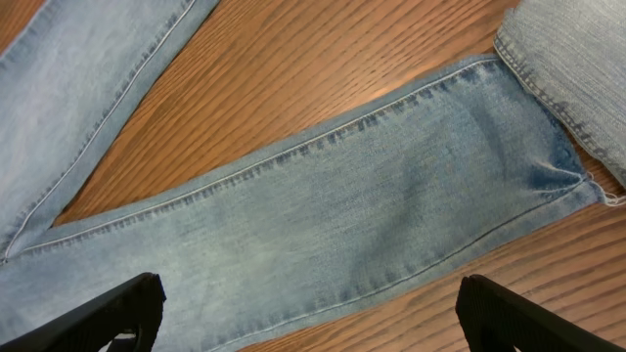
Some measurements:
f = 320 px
In the left-right direction, the denim located at (344, 215) is displaced from the claw by 1 inch to the right.
